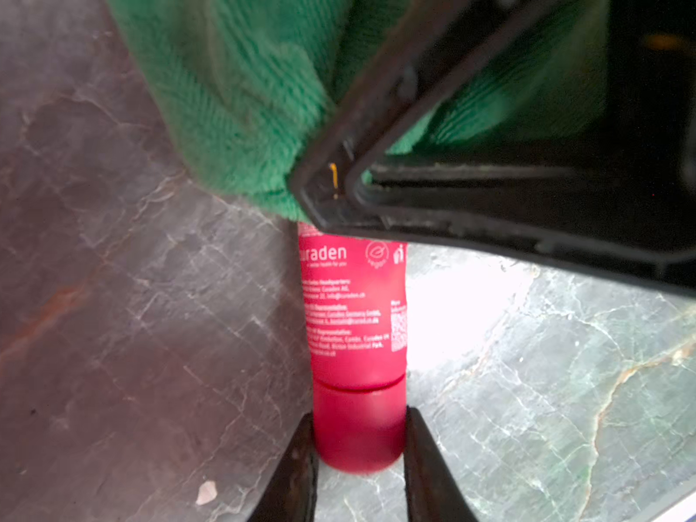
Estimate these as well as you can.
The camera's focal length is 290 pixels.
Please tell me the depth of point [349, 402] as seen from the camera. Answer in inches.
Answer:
3.0 in.
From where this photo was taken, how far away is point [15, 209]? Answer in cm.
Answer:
9.1 cm.
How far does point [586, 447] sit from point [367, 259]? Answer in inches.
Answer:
5.1 in.
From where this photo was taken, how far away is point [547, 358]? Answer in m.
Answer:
0.114 m.
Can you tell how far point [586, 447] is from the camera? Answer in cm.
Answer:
12.0 cm.
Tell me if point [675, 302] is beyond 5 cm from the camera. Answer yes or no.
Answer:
Yes.
